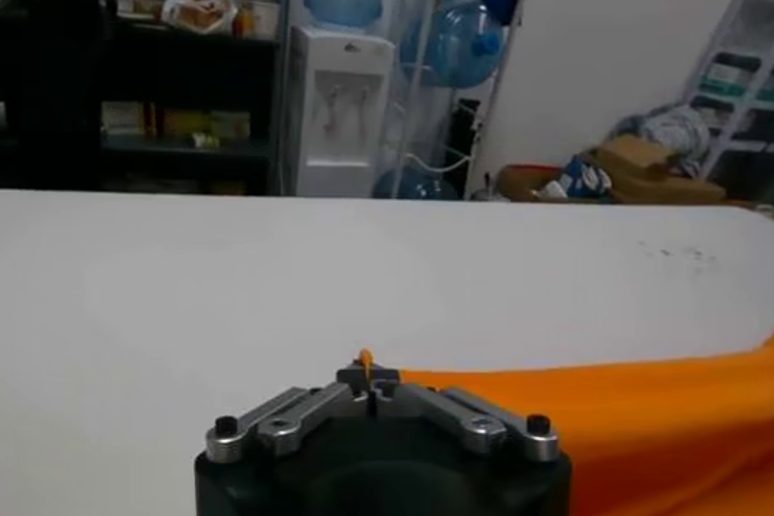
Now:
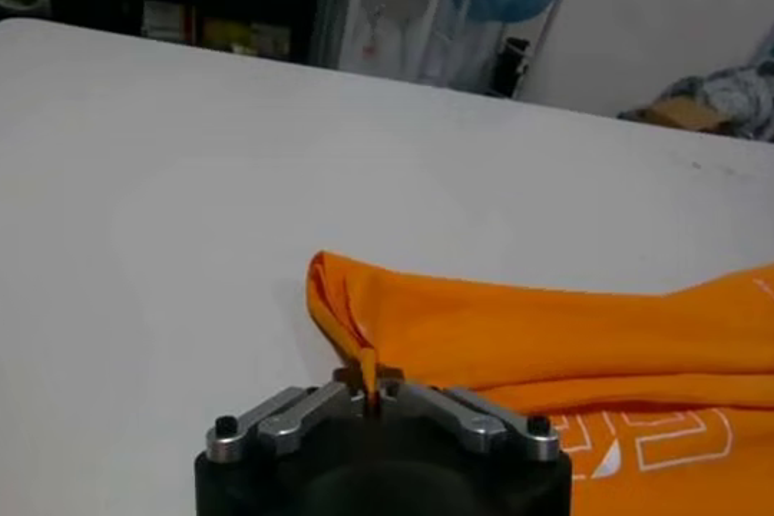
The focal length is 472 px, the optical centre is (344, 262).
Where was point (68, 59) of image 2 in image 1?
[30, 244]
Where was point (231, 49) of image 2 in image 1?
[193, 140]
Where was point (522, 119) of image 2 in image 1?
[494, 231]
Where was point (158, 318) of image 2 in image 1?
out of view
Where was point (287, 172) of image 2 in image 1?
[272, 364]
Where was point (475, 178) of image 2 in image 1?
[461, 327]
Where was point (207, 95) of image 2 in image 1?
[178, 266]
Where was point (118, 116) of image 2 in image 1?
[88, 319]
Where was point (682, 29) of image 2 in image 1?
[617, 74]
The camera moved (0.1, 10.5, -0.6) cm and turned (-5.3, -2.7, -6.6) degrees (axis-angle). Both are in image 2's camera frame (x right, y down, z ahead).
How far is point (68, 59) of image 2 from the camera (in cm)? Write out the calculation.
Match in image 1: (30, 244)
Lens distortion: small
Without the rotation = (30, 244) rotated by (5.3, 2.7, 6.6) degrees = (64, 167)
Disparity in y = 167 − 59 = 108 px
Pixels from centre = 167 − 262 = -95 px
Depth = (focal length × move down − pixels from centre × move ahead) ÷ disparity = (472 × 10.5 − (-95) × (-0.6)) ÷ 108 = (4956 − 57) ÷ 108 = 4899 ÷ 108 = 45.4 cm
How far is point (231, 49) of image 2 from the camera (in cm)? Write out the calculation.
Match in image 1: (193, 140)
Lens distortion: small
Without the rotation = (193, 140) rotated by (5.3, 2.7, 6.6) degrees = (231, 78)
Disparity in y = 78 − 49 = 29 px
Pixels from centre = 78 − 262 = -184 px
Depth = (focal length × move down − pixels from centre × move ahead) ÷ disparity = (472 × 10.5 − (-184) × (-0.6)) ÷ 29 = (4956 − 110.4) ÷ 29 = 4845.6 ÷ 29 = 167.1 cm
